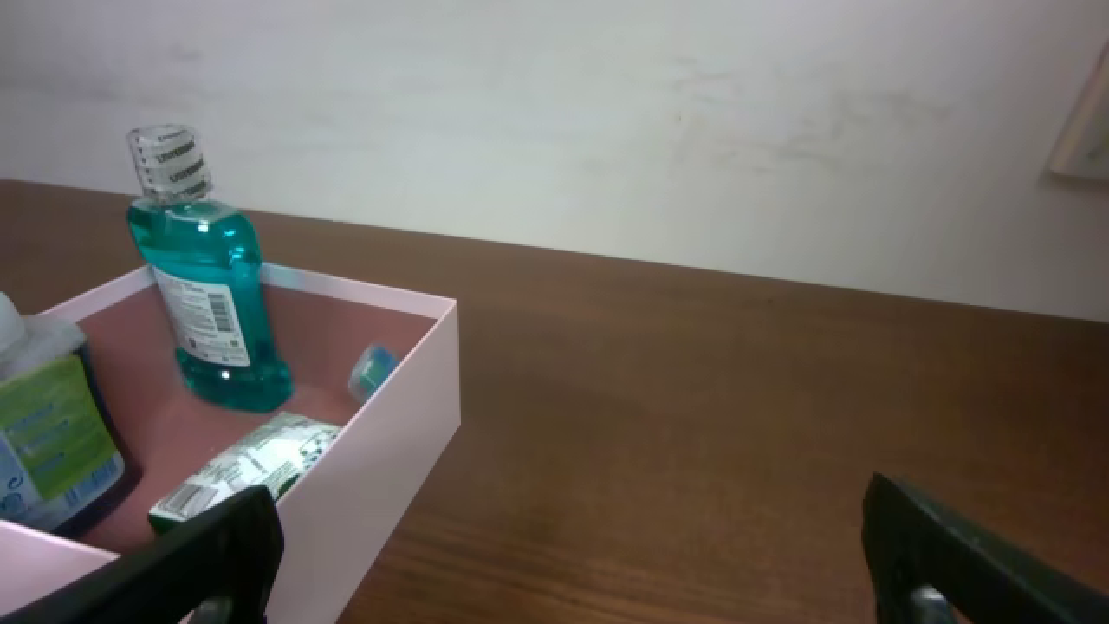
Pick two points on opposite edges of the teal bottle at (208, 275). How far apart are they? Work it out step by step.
Real size ≈ 17.4 cm
Edges: (155, 128), (257, 410)
Size in the image = √((257 - 155)² + (410 - 128)²) = 300 px
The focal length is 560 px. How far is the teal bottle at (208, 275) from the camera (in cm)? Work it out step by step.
Depth = focal length × real size / size in the image = 560 × 17.4 / 300 = 32.5 cm
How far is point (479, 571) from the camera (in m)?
0.276
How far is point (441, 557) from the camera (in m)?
0.282
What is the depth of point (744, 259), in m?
0.598
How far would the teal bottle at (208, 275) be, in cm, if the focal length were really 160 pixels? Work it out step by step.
Depth = focal length × real size / size in the image = 160 × 17.4 / 300 = 9.3 cm
